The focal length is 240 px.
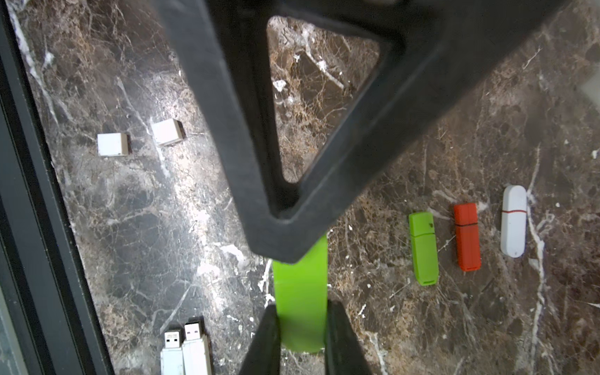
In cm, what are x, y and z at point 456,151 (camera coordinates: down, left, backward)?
(-3.0, -14.0, -20.7)

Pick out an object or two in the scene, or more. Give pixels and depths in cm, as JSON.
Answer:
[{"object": "capped green drive", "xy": [423, 249], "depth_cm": 20.1}, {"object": "green usb drive", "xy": [302, 300], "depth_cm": 8.4}, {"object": "red drive", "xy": [467, 236], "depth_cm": 20.3}, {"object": "white drive", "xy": [513, 219], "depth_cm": 20.5}]

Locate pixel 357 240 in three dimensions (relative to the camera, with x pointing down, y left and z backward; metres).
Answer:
(0.043, -0.051, -0.207)

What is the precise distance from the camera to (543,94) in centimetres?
20.8

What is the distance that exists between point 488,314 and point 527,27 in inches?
10.61

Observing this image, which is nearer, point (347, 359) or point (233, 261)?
point (347, 359)

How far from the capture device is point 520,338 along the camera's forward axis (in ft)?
0.725

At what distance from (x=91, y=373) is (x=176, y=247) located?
0.120 meters

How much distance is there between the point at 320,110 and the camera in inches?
7.82

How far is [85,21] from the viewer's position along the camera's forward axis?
0.610 ft

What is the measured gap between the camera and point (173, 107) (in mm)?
193

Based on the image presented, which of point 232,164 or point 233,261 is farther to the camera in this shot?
point 233,261

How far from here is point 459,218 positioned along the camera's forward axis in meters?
0.204

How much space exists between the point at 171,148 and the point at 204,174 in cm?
3.3

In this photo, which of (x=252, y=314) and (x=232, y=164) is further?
(x=252, y=314)

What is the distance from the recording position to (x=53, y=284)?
19.6 centimetres

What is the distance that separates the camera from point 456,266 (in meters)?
0.213

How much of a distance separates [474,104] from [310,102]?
14.7 centimetres
